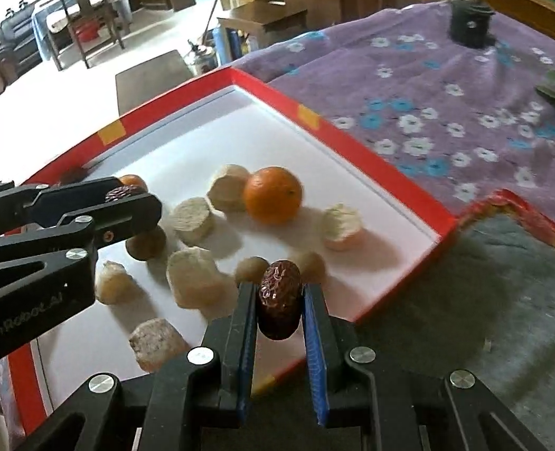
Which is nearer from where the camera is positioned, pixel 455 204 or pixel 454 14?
pixel 455 204

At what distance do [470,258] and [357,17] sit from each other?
1.46 meters

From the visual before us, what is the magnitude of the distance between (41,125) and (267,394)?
250.8cm

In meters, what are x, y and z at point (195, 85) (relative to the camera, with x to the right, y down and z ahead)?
(-0.080, -0.136, 0.289)

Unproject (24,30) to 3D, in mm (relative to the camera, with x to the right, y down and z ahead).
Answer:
(-3110, -2348, 2528)

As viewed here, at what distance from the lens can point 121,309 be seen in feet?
0.58

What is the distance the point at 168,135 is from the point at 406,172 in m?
0.20

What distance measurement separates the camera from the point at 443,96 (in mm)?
276

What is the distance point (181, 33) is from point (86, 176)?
2743mm

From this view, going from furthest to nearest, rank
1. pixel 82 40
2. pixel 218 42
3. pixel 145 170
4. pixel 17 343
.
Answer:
pixel 82 40 → pixel 218 42 → pixel 145 170 → pixel 17 343

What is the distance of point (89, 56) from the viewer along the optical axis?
99.49 inches

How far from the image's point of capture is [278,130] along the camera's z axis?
0.26 m

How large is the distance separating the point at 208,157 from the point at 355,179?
0.379 ft

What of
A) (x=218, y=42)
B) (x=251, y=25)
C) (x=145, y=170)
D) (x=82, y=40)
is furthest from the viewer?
(x=82, y=40)

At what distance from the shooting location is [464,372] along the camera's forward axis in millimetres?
68

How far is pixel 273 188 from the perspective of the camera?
178mm

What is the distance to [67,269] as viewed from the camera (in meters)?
0.08

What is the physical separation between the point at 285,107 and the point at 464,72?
0.23 meters

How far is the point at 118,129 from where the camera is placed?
270 millimetres

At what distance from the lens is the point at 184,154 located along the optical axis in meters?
0.26

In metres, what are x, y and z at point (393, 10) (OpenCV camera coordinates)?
(0.181, -0.328, 0.398)

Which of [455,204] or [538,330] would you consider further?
[455,204]

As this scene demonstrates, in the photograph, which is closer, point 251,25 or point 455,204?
point 455,204
